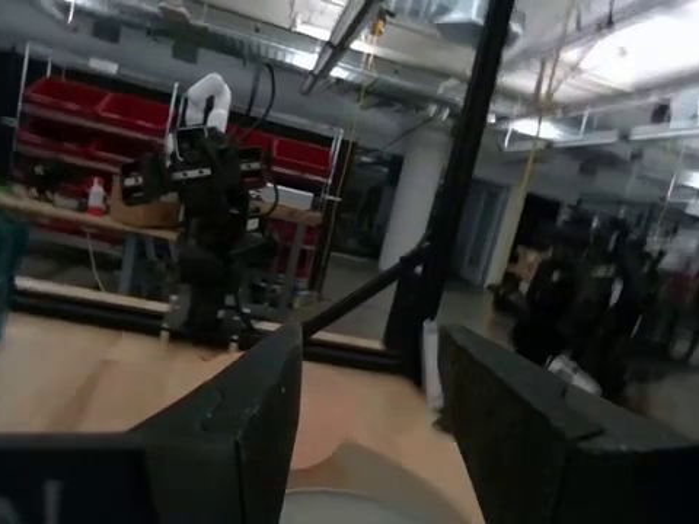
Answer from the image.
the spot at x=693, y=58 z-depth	414.0 cm
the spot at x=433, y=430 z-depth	64.8 cm
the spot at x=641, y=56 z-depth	426.9 cm
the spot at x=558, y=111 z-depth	504.6 cm
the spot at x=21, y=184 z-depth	289.5 cm
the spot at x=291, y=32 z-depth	479.9 cm
